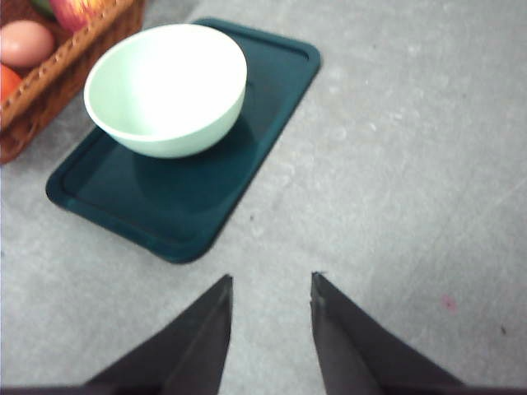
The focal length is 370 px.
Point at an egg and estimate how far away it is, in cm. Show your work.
Pixel: (28, 43)
Edge pixels: (27, 20), (27, 67)
Size in pixels = 67 − 20 = 47 px
Real size ≈ 4.8 cm
Distance = focal length × real size / size in pixels = 370 × 4.8 / 47 = 37.8 cm
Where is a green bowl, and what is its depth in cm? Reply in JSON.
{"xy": [165, 90], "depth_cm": 35.8}
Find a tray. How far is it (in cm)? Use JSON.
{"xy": [170, 206], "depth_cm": 31.3}
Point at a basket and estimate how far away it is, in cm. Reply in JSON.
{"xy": [48, 85], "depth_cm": 34.4}
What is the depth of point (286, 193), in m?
0.32
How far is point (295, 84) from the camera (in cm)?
37.5
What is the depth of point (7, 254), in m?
0.30
